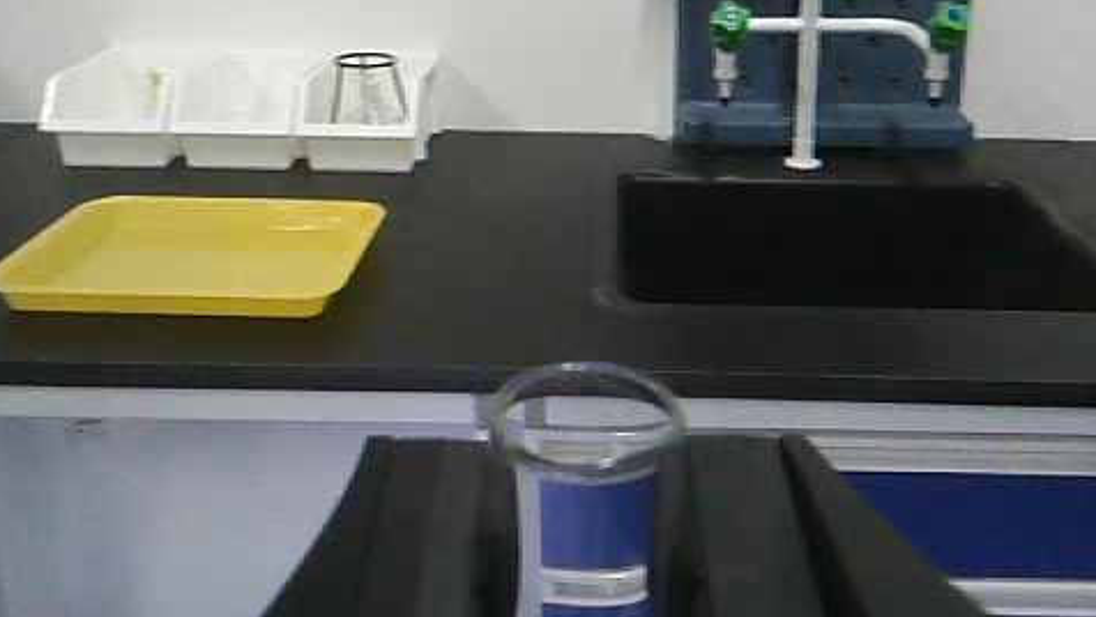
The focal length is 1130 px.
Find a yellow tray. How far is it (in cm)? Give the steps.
Pixel: (199, 256)
Edges: (13, 252), (360, 259)
Apparent size = √((360 − 13)² + (259 − 252)²) = 347 px
Real size ≈ 32.9 cm
Distance = focal length × real size ÷ apparent size = 1130 × 32.9 ÷ 347 = 107.1 cm
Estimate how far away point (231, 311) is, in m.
1.025
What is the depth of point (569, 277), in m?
1.133
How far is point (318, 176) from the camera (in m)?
1.430
